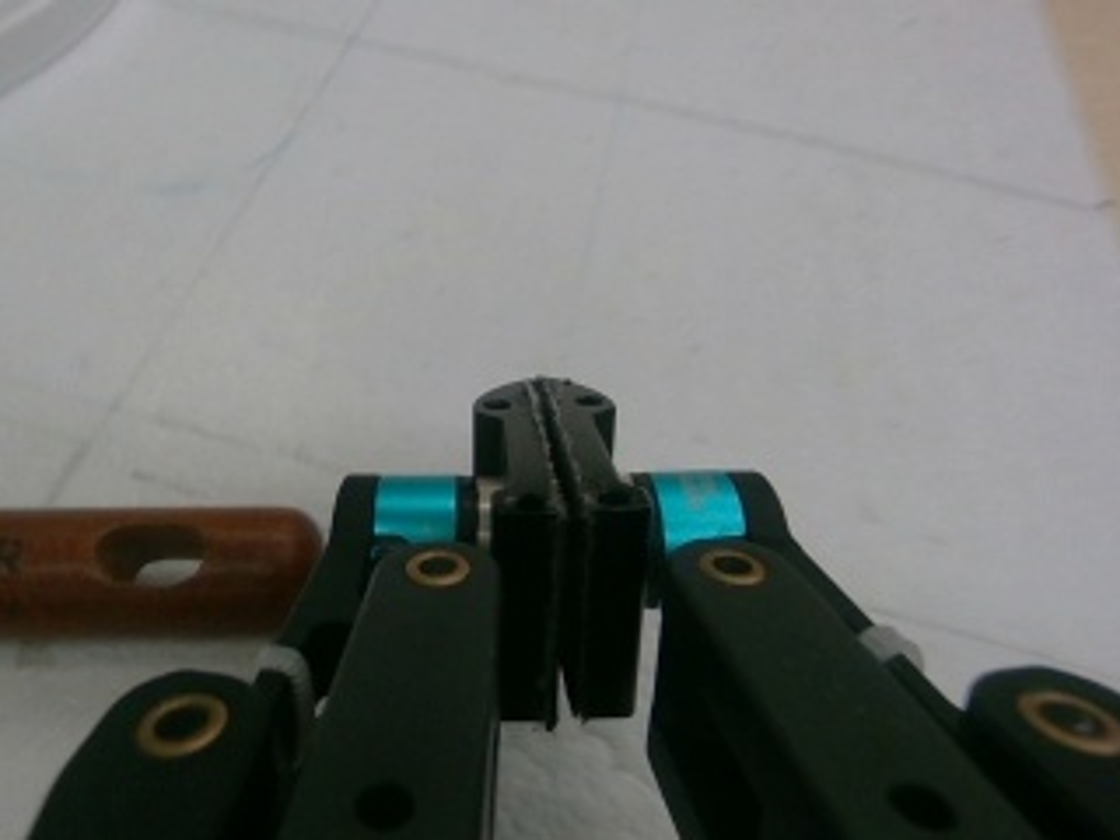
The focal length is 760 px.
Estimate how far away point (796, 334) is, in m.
0.15
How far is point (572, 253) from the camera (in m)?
0.16
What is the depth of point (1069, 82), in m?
0.22
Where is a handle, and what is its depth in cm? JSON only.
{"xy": [15, 568], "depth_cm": 10.5}
